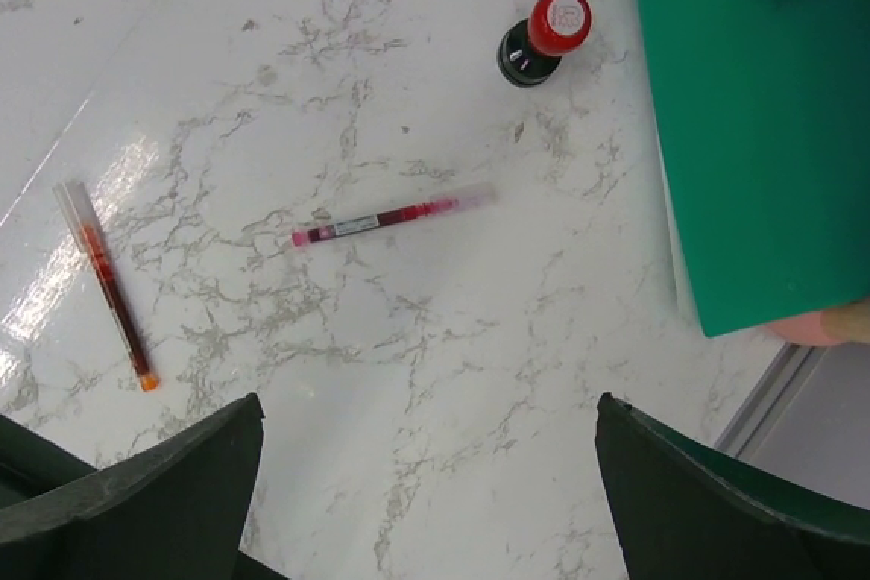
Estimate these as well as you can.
The camera sees the thin red pen at pixel (70, 193) at a depth of 0.375m.
